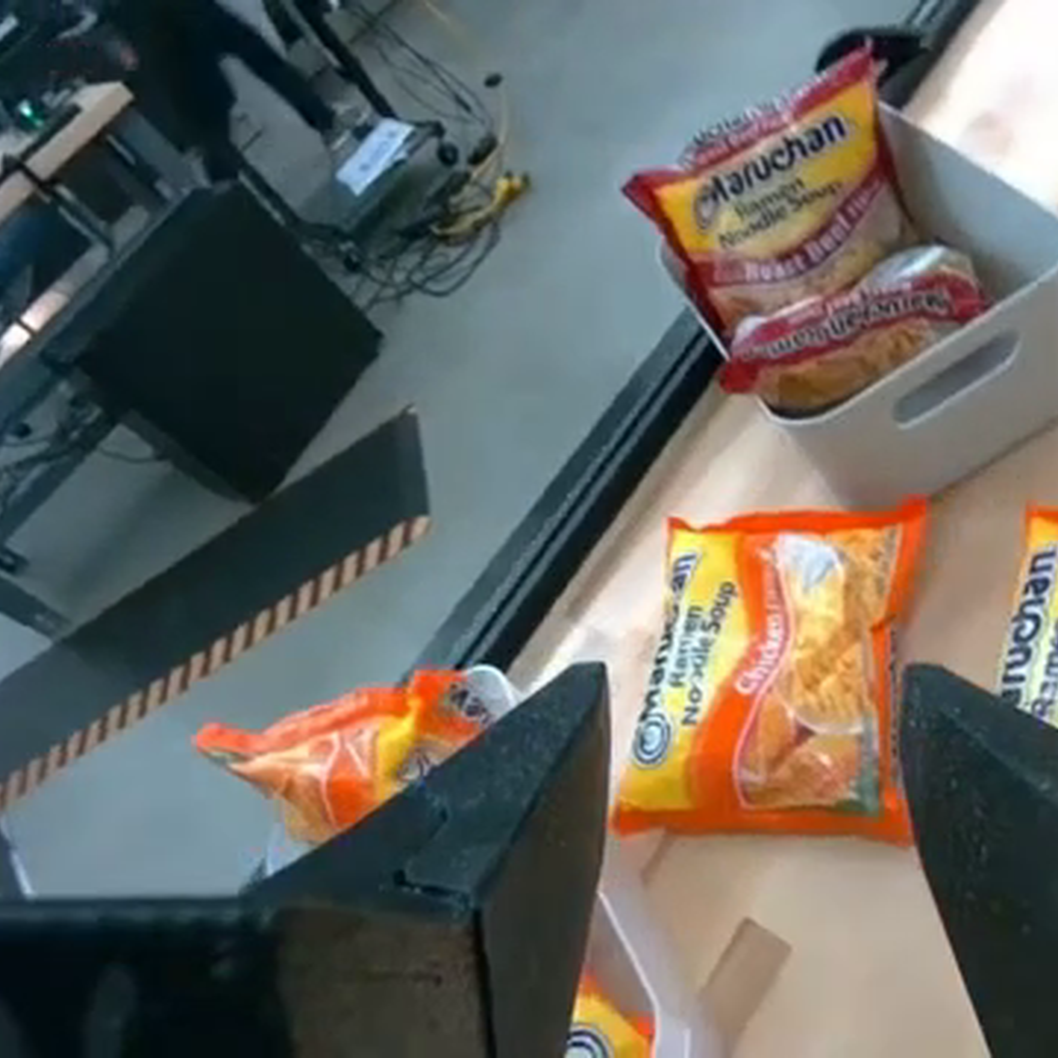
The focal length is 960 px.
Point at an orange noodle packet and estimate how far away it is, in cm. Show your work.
Position in the image: (774, 207)
Edge pixels: (677, 261), (885, 151)
Apparent size = √((885 − 677)² + (261 − 151)²) = 235 px
Physical size ≈ 11.7 cm
Depth = focal length × physical size ÷ apparent size = 960 × 11.7 ÷ 235 = 47.8 cm
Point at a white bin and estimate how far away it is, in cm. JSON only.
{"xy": [991, 386], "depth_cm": 38.4}
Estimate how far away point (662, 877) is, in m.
0.380
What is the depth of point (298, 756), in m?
0.345
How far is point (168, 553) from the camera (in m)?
2.629
